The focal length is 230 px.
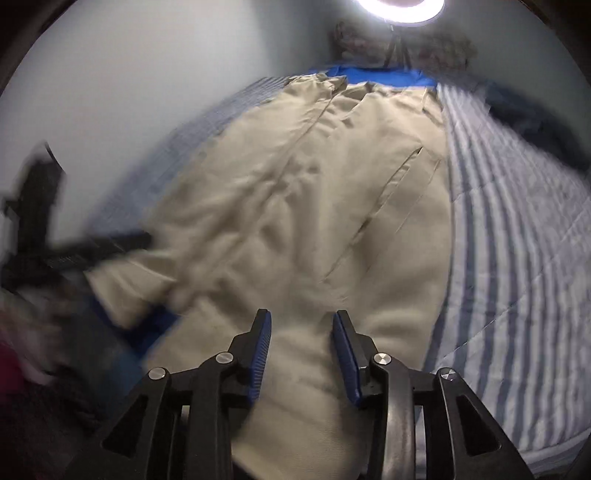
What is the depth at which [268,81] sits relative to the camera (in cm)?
51.8

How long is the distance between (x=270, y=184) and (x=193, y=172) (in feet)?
0.319

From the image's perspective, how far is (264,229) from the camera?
6.25 inches

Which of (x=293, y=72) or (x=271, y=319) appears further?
(x=293, y=72)

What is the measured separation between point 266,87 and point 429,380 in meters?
0.617

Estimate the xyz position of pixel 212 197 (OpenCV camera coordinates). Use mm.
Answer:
(-71, -49, 185)

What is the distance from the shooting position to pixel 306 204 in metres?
0.160

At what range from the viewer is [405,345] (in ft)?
0.315

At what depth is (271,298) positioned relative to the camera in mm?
131

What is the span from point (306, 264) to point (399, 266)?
0.054 metres

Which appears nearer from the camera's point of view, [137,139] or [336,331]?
[336,331]

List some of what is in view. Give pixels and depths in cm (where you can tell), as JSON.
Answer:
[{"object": "ring light", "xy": [399, 10]}, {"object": "jacket", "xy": [314, 184], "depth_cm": 17.0}]

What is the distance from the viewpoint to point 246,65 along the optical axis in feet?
1.750

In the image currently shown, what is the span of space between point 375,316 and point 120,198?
13.60 inches

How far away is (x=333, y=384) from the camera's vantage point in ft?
0.306

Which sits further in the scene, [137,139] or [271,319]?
[137,139]

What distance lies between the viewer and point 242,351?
0.282 ft

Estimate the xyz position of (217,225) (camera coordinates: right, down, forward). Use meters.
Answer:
(-0.059, -0.022, 0.168)
